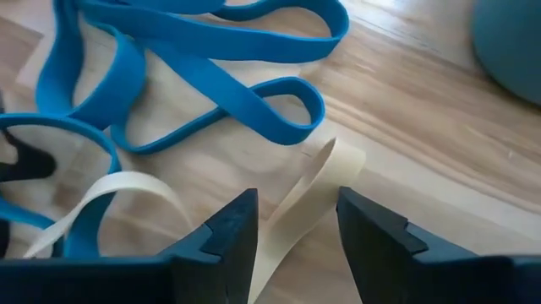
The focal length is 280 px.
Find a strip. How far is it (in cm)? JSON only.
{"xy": [336, 165], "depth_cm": 11.5}
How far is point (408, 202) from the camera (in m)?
0.139
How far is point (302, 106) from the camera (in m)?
0.145
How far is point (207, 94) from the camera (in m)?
0.130
